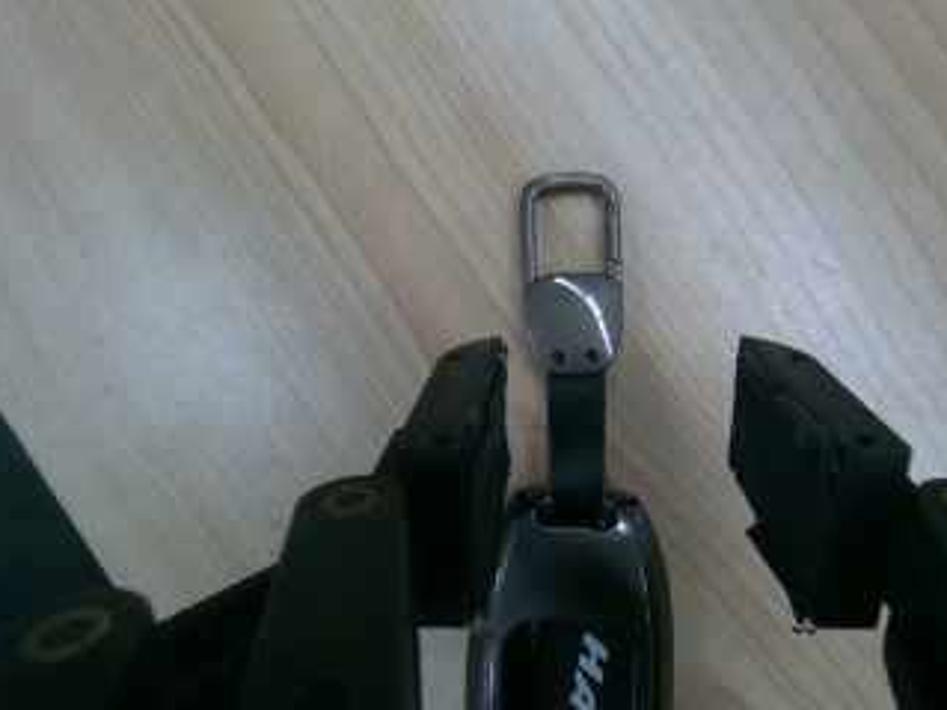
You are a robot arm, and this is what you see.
[request] How far is the dark key fob at (x=574, y=628) from the grey metal key clip at (x=574, y=301) in m?
[reply] roughly 0.066 m
[request] To pick up the grey metal key clip at (x=574, y=301), how wide is it across in m?
[reply] roughly 0.021 m
[request] So how long's the grey metal key clip at (x=574, y=301) in m?
[reply] roughly 0.043 m
